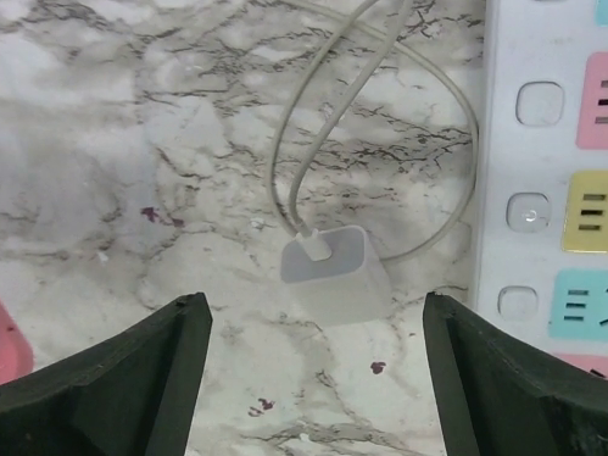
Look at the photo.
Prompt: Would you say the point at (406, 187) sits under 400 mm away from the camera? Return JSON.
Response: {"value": true}

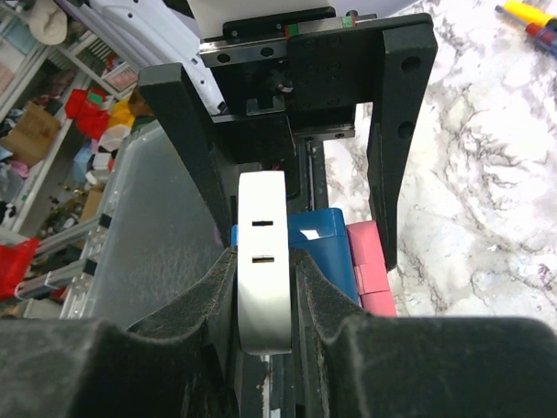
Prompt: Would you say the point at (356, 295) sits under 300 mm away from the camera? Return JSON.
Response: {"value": true}

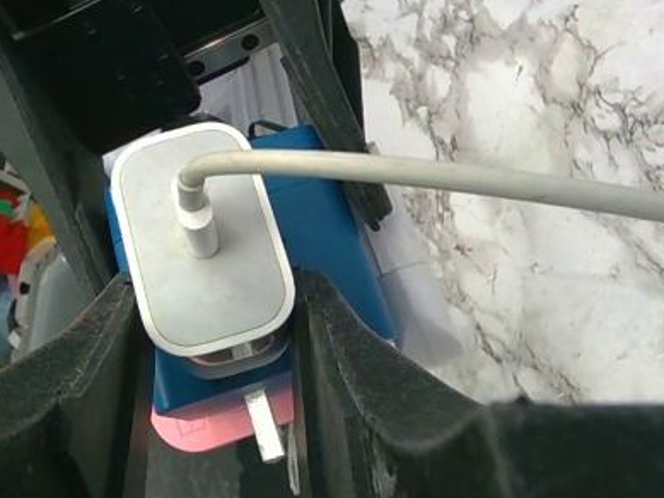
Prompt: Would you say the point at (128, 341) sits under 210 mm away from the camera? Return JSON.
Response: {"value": true}

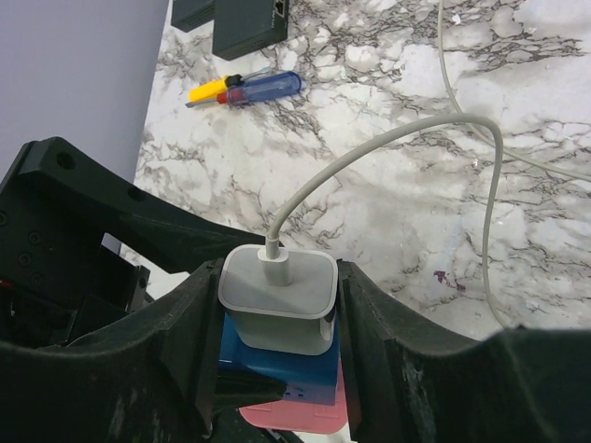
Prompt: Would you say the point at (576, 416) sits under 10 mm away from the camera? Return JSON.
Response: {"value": false}

